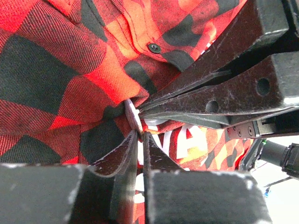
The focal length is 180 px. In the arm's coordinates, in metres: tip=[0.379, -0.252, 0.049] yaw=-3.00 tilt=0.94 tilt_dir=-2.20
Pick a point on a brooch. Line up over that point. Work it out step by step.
Brooch: pixel (132, 114)
Spot straight below the gripper: (127, 128)
Offset right in the image ≈ -0.007 m, ignoring height (the point only appears right of the landing spot because of the viewpoint)
Offset up in the image ≈ 0.018 m
Image right, in the arm's axes = (cos(yaw), sin(yaw)) = (cos(-3.00), sin(-3.00)) = (-0.990, -0.141)
Image up, in the arm's axes = (-sin(yaw), cos(yaw)) = (0.141, -0.990)
Move = offset right * image right + offset up * image up = -0.007 * (-0.990, -0.141) + 0.018 * (0.141, -0.990) = (0.009, -0.017) m
New position = tip + move = (0.379, -0.252) + (0.009, -0.017) = (0.388, -0.269) m
Distance to move = sqrt(0.009^2 + (-0.017)^2) = 0.019 m
Lined up to begin with (within 0.02 m)? 0.019 < 0.02, so yes
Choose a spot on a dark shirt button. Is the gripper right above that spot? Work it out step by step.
Dark shirt button: pixel (153, 47)
Spot straight below the gripper: (127, 128)
Offset right in the image ≈ 0.031 m
Offset up in the image ≈ 0.070 m
Image right, in the arm's axes = (cos(yaw), sin(yaw)) = (cos(-3.00), sin(-3.00)) = (-0.990, -0.141)
Image up, in the arm's axes = (-sin(yaw), cos(yaw)) = (0.141, -0.990)
Move = offset right * image right + offset up * image up = 0.031 * (-0.990, -0.141) + 0.070 * (0.141, -0.990) = (-0.021, -0.074) m
New position = tip + move = (0.379, -0.252) + (-0.021, -0.074) = (0.358, -0.326) m
Distance to move = sqrt((-0.021)^2 + (-0.074)^2) = 0.077 m
Lined up (within 0.02 m)? 0.077 >= 0.02, so no
